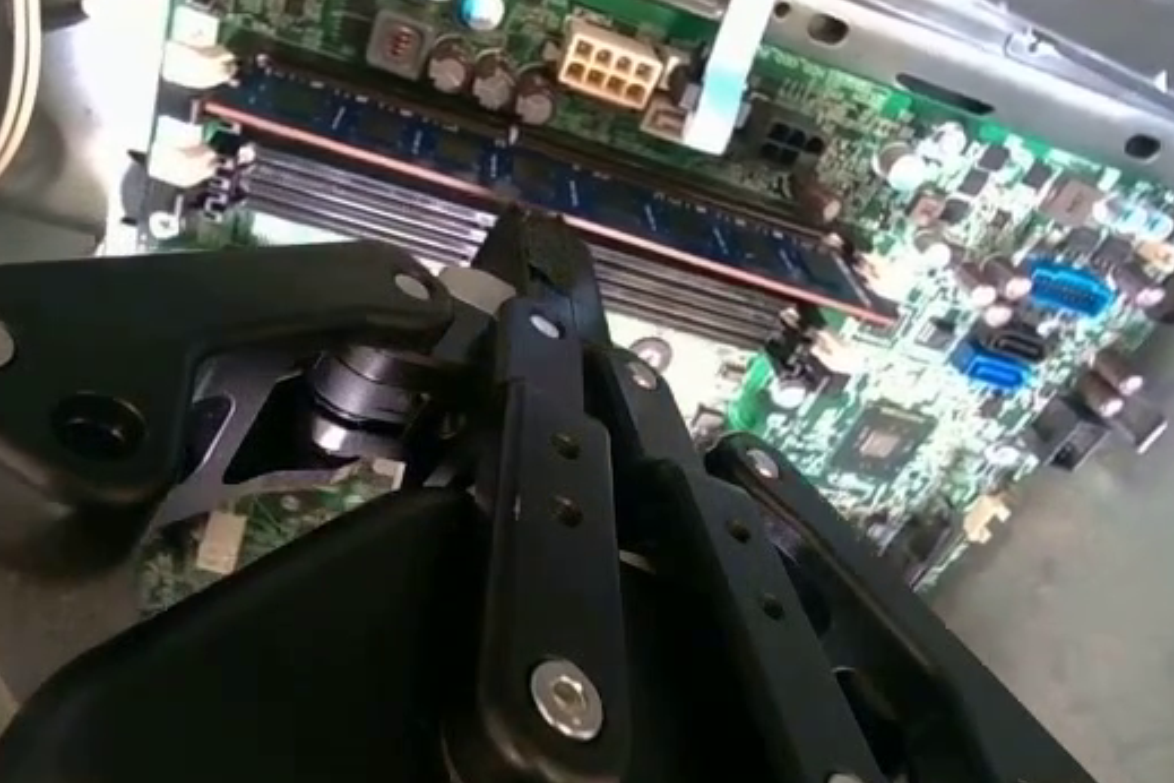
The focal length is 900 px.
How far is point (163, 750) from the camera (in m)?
0.054
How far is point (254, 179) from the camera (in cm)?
19.0
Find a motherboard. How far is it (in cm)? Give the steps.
Position in the image: (901, 290)
Endpoints: (172, 10), (1157, 434)
Span in pixels = √((1157 − 172)² + (434 − 10)²) = 1072 px
Physical span ≈ 24.7 cm
Distance from the camera = focal length × physical span / span in pixels = 900 × 24.7 / 1072 = 20.7 cm
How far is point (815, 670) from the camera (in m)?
0.076
